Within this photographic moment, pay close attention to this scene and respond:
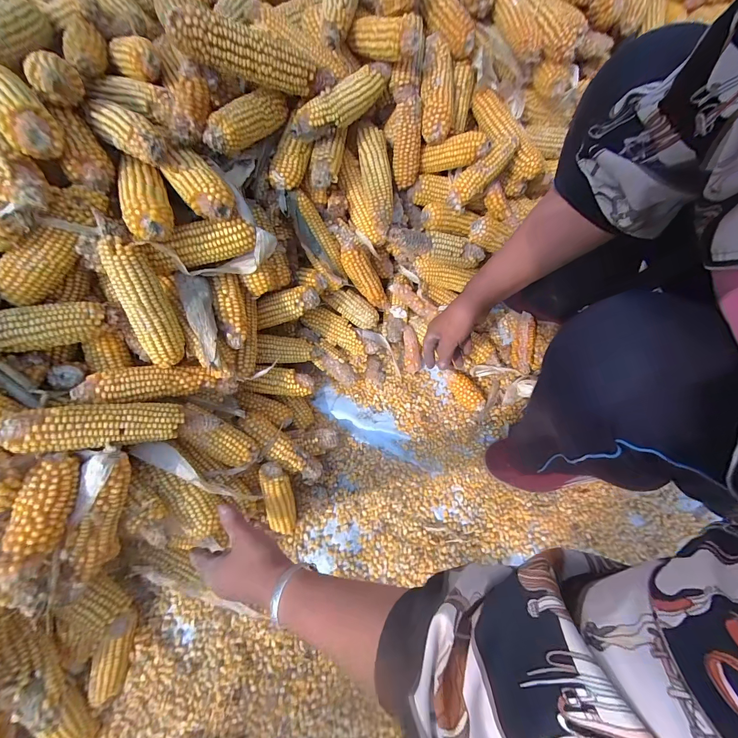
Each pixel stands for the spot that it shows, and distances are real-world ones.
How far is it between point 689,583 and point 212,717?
627mm

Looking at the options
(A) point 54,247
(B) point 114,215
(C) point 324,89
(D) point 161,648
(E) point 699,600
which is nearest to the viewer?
(E) point 699,600

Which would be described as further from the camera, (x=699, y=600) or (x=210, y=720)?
(x=210, y=720)

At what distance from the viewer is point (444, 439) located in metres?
0.64

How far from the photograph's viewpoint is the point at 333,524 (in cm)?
58.5

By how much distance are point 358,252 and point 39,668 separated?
0.63 meters

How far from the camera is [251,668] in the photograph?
49.7 cm

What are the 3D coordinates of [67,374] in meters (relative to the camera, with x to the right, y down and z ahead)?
(-0.356, 0.007, 0.392)

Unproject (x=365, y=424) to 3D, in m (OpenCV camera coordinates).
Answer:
(-0.006, 0.107, 0.642)

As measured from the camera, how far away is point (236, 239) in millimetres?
416

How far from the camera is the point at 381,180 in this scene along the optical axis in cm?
53.0

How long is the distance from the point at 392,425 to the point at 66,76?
621 millimetres

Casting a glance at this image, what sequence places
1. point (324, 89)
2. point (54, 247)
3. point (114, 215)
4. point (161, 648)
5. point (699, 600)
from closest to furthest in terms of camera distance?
point (699, 600), point (54, 247), point (114, 215), point (324, 89), point (161, 648)

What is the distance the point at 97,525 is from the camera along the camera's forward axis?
0.35 metres

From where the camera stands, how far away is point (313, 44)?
1.601 ft

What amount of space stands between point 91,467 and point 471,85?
2.466 ft

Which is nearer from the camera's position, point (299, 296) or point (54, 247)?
point (54, 247)

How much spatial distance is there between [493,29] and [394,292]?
1.528 ft

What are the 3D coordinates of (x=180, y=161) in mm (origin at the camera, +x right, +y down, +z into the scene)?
(-214, -236, 378)

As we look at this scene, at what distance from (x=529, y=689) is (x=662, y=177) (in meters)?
0.37

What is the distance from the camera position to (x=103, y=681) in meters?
0.48

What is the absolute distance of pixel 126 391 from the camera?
1.307 ft

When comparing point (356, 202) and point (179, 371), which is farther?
point (356, 202)
